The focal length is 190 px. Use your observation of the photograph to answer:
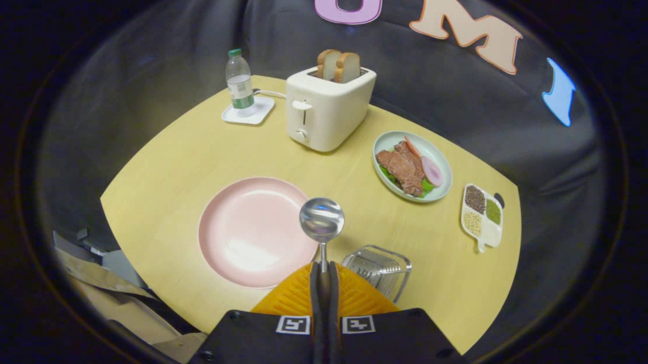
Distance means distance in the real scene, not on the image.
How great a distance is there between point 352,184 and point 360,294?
1.013ft

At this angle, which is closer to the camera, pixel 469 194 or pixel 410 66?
pixel 469 194

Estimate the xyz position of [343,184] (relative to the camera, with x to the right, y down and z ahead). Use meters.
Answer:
(0.040, 0.005, 0.387)

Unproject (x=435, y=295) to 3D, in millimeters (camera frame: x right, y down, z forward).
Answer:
(213, 245, 251)

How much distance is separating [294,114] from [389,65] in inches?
16.02

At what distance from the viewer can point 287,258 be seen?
282 millimetres

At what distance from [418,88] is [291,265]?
2.163 feet

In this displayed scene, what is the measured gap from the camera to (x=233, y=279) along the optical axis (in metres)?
0.235

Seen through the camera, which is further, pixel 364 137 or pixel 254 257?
pixel 364 137

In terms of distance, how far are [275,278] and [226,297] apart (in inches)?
4.27

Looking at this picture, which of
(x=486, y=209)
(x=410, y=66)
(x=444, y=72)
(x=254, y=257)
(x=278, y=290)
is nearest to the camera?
(x=278, y=290)

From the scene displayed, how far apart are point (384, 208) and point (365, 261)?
0.131m

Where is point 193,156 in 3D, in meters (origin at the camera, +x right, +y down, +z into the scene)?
(-0.330, -0.079, 0.404)

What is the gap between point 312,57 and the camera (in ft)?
1.912

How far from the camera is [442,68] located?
1.269 feet

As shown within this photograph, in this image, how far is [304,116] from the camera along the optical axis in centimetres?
35.2

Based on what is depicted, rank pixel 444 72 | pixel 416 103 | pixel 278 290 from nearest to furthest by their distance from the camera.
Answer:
pixel 278 290 < pixel 444 72 < pixel 416 103

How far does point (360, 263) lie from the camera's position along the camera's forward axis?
27.3 centimetres

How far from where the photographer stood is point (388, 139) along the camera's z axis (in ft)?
1.473

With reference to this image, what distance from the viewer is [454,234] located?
326 mm

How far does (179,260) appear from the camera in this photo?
0.258 metres

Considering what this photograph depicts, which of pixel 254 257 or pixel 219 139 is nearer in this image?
pixel 254 257

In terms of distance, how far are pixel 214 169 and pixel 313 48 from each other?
60.5cm
